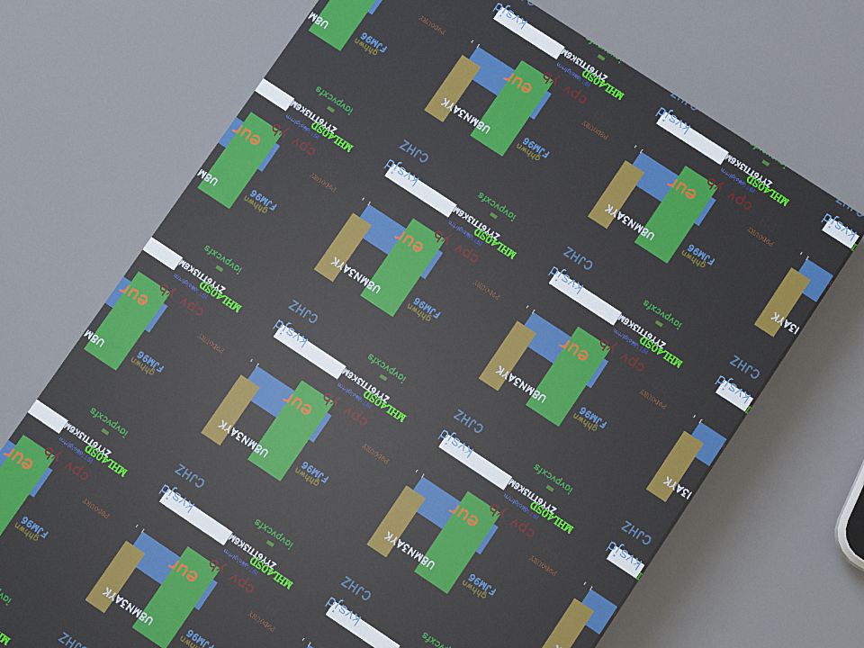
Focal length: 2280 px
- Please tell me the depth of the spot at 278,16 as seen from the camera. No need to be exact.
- about 67 centimetres
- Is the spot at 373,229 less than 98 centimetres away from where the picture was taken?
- yes
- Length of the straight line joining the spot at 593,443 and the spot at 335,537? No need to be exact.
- about 8 centimetres
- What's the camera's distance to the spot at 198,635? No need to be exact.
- about 62 centimetres
